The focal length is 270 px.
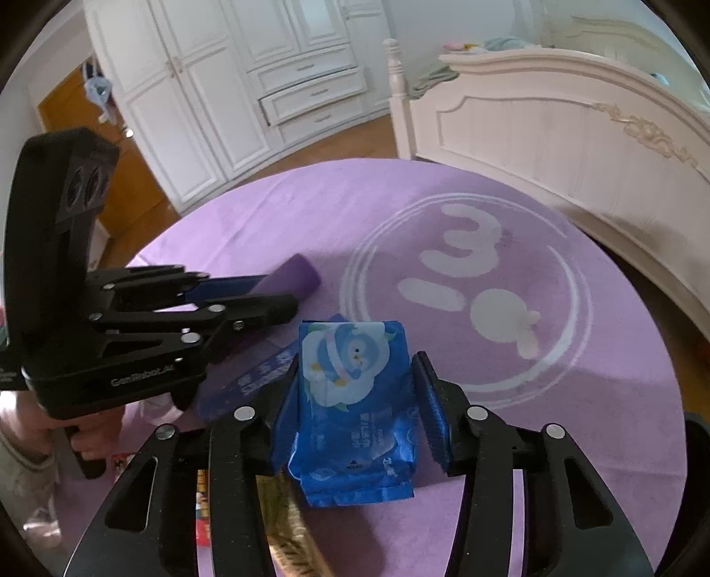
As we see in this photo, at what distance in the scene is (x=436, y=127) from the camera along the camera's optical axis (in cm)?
91.8

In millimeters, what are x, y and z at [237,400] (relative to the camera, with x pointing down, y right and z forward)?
(53, -61, 124)

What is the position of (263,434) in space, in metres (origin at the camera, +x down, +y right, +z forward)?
(0.042, -0.028, 0.072)

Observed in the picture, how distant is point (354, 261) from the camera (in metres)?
0.18

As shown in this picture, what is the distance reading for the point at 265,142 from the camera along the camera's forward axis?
70.09 inches

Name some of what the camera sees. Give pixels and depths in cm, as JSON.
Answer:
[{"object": "blue pack", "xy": [355, 400], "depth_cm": 10.1}, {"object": "gold wrapper", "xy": [288, 524], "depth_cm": 8.2}]

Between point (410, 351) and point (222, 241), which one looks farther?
point (222, 241)

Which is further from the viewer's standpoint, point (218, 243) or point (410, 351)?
point (218, 243)

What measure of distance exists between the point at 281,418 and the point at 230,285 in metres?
0.10

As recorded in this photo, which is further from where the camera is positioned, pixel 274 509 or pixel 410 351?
pixel 410 351

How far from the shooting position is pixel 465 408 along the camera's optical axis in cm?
8.2

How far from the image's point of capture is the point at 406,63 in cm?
80.5

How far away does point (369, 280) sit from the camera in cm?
16.9

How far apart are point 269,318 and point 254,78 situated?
2128mm

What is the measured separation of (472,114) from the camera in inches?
29.11

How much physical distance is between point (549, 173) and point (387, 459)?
3.108 ft

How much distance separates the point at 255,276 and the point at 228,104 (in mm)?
2034

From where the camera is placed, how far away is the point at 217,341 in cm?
10.5
